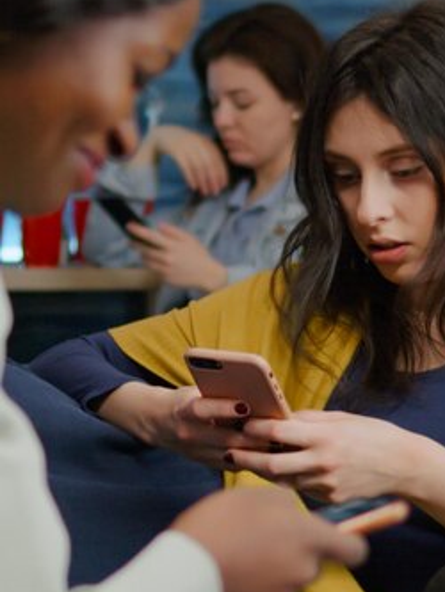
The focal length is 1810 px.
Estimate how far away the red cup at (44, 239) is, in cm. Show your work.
Edge pixels: (42, 215), (42, 267)
True size ≈ 12.4 cm
Size in the image = 267 − 215 = 52 px
Depth = focal length × true size / size in the image = 1810 × 12.4 / 52 = 431.6 cm
